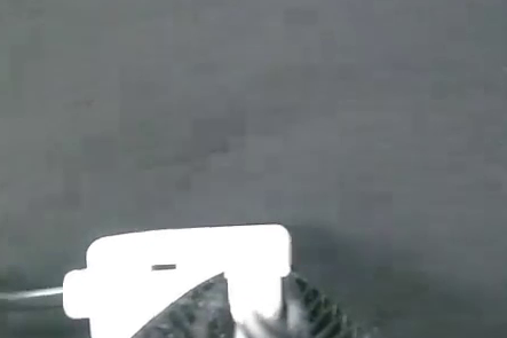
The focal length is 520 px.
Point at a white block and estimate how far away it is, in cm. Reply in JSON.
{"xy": [182, 273], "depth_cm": 13.1}
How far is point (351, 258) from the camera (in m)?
0.15
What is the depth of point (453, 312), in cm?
14.8
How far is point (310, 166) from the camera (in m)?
0.15
